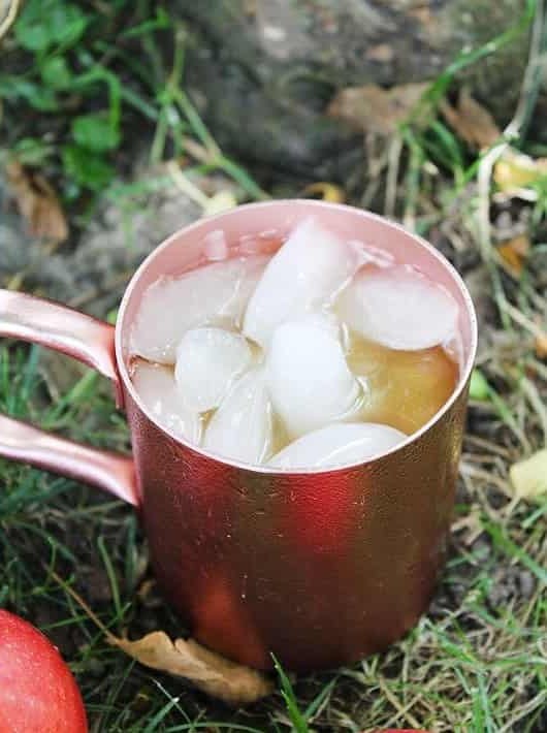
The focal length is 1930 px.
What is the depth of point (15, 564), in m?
0.532
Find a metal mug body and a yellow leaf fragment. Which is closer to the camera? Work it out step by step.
Metal mug body: pixel (297, 522), depth ~ 45.2 cm
Yellow leaf fragment: pixel (198, 666), depth ~ 50.0 cm
Depths: 45.2 < 50.0
Closer: metal mug body
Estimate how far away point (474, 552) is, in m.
0.543
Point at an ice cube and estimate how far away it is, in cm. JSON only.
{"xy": [338, 446], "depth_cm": 46.0}
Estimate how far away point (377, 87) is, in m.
0.626
